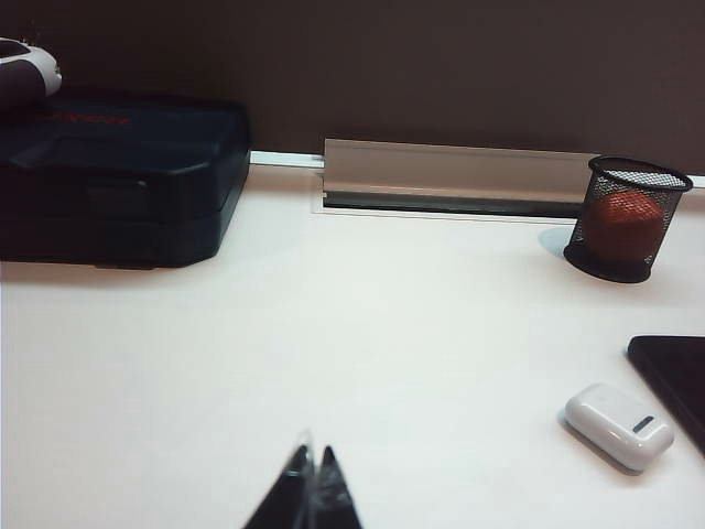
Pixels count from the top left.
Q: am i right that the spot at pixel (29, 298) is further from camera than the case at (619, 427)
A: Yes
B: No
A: A: Yes
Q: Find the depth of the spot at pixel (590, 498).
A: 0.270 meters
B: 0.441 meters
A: A: 0.270 meters
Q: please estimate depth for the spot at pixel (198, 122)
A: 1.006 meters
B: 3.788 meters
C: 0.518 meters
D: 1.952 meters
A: C: 0.518 meters
